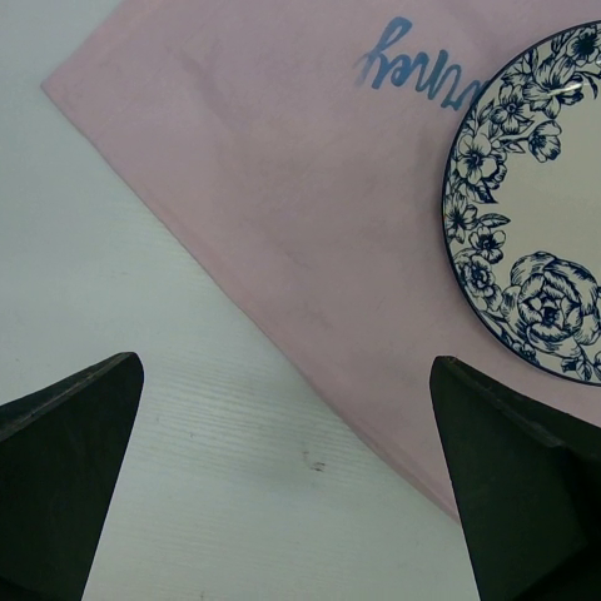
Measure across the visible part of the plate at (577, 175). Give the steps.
True size ≈ 20.8 cm
Opposite edges: (575, 28), (575, 380)
Size in the image = 380 - 28 = 352 px
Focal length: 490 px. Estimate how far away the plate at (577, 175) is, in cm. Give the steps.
Depth = focal length × true size / size in the image = 490 × 20.8 / 352 = 29.0 cm
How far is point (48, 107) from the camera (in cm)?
31.0
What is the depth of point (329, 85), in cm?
30.3
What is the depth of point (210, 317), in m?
0.313
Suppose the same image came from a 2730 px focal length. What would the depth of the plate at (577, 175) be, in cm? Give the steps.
Depth = focal length × true size / size in the image = 2730 × 20.8 / 352 = 161.3 cm
